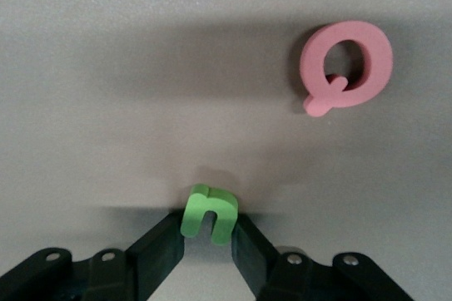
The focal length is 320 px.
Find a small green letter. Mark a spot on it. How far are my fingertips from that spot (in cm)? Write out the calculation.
Where the fingertips would meet: at (208, 238), depth ≈ 16.4 cm
Small green letter: at (209, 206), depth ≈ 13.9 cm
Forward = object depth - fingertip depth = 13.9 - 16.4 = -2.5 cm
Right of the fingertips ≈ 0.2 cm
Down from the fingertips ≈ -2.3 cm
Total distance = sqrt(forward^2 + right^2 + down^2) = sqrt((-2.5)^2 + 0.2^2 + (-2.3)^2) = 3.4 cm
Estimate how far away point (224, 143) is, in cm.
13.7
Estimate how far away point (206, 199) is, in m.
0.14
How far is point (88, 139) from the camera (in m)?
0.14
